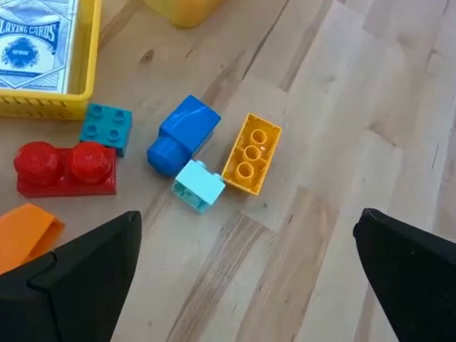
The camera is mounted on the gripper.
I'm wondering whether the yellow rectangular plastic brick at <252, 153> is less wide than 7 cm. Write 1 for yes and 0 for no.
1
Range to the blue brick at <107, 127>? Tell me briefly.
Close to 24 cm.
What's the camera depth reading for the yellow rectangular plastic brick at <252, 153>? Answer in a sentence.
It's roughly 26 cm from the lens.
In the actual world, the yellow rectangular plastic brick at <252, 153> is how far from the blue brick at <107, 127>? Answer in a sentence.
It's about 11 cm.
